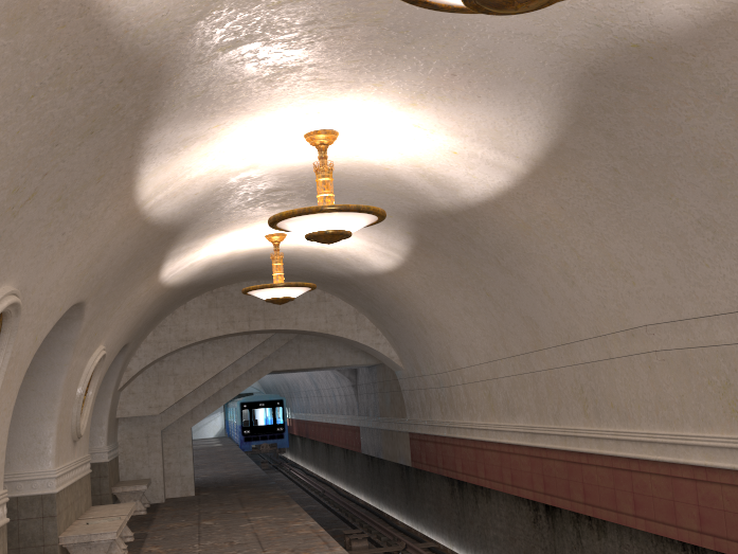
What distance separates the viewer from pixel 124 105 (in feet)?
17.9

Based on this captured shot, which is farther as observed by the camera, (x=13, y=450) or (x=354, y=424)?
(x=354, y=424)

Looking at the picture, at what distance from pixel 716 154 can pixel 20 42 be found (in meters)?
4.17

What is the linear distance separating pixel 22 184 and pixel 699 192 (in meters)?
4.32

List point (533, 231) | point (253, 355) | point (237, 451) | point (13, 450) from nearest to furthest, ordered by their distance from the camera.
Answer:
point (533, 231), point (13, 450), point (253, 355), point (237, 451)

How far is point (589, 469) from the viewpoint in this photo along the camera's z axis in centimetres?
993

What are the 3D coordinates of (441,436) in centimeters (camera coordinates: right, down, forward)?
(123, 273, 1597)

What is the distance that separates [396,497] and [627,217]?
14130mm

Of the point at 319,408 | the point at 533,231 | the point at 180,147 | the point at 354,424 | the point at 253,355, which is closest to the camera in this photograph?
the point at 180,147

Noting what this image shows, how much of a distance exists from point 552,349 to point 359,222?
3.52 metres

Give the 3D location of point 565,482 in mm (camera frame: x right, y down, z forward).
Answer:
(2232, 2328, 10590)

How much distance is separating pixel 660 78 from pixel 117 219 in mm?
4421

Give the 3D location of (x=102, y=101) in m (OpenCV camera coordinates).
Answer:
(-1.46, -0.96, 5.15)

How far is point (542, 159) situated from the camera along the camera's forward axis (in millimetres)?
7522

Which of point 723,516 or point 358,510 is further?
point 358,510

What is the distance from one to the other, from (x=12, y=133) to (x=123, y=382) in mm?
12775

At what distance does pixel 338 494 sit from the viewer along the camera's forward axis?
27.1 meters

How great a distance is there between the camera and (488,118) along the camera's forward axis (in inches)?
284

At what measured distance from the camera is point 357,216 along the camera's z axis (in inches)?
304

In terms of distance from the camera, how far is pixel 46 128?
4.84 meters

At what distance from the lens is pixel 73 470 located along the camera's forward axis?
1161 centimetres

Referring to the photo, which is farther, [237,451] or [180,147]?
[237,451]

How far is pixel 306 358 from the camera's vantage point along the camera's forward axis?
781 inches
